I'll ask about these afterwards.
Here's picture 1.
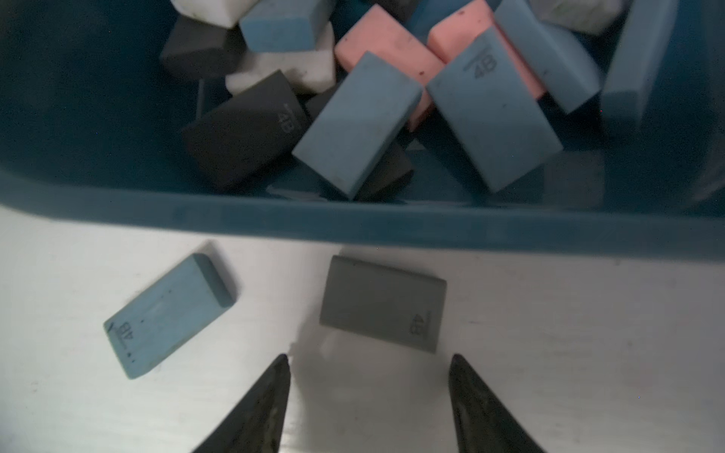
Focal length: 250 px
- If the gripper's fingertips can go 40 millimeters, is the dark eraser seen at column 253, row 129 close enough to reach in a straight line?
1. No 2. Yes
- 1
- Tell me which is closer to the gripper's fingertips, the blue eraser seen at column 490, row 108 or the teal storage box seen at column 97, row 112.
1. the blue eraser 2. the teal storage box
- 1
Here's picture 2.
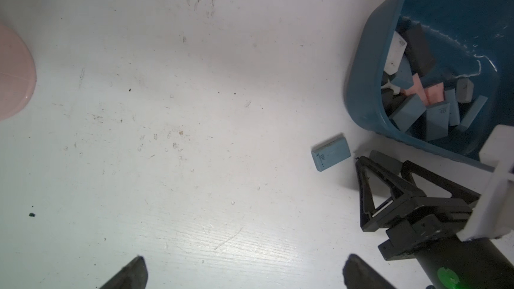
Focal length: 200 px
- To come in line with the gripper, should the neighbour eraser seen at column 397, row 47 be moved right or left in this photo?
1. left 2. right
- 1
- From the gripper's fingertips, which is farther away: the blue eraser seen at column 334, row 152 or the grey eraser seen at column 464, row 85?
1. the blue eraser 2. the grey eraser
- 2
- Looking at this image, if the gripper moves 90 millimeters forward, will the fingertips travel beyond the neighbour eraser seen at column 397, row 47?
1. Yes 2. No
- 2
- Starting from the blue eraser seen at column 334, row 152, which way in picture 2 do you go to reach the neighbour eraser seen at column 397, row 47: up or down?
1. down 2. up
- 2
